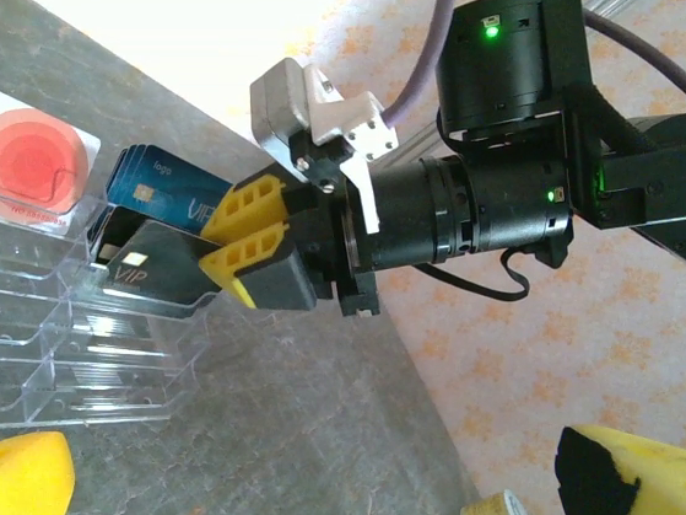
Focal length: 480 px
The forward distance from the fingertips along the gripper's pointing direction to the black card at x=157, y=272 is 181 mm.
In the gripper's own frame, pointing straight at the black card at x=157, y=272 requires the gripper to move down.
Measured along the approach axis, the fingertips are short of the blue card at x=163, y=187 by 201 mm.
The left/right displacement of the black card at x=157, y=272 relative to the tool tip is 93 mm left.
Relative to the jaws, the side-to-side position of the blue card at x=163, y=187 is 89 mm left.
